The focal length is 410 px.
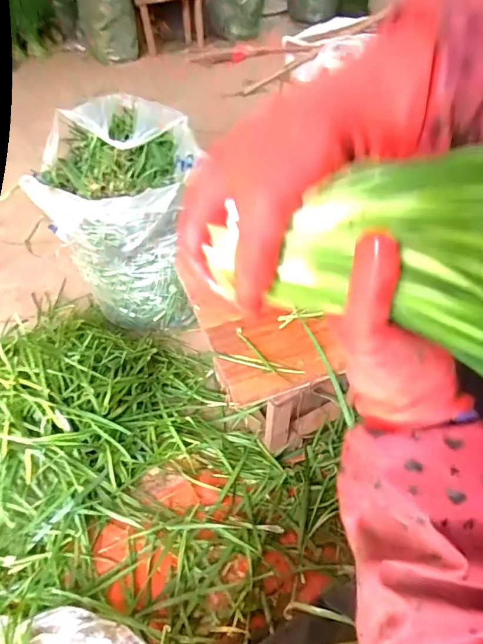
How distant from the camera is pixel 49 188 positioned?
92.0cm

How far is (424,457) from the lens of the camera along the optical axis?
0.217 m

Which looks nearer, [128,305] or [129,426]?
[129,426]

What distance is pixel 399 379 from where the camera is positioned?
0.234 meters

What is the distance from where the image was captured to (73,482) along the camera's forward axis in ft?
2.598

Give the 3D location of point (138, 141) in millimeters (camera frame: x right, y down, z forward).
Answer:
(-277, -484, 1113)

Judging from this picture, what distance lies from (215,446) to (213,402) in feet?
0.374

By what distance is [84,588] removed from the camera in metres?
0.724

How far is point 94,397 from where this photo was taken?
0.864 metres

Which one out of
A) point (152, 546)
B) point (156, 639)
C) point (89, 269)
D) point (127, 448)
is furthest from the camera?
point (89, 269)

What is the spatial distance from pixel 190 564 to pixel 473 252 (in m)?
0.736

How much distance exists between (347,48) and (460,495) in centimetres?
124.5

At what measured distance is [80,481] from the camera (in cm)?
80.0

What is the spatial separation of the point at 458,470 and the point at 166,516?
0.711m

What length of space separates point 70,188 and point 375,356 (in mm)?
969

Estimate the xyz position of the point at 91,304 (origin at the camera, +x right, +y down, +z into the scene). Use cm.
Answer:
(-46.0, -5.5, 127.7)

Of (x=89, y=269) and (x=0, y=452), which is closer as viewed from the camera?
(x=0, y=452)

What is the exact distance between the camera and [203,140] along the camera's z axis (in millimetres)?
2084

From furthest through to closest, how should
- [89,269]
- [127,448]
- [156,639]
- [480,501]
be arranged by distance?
1. [89,269]
2. [127,448]
3. [156,639]
4. [480,501]

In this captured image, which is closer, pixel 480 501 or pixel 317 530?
pixel 480 501

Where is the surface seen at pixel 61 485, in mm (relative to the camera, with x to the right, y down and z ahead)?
(-346, 314, 796)

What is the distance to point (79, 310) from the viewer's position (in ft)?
4.168

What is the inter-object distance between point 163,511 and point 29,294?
888 millimetres
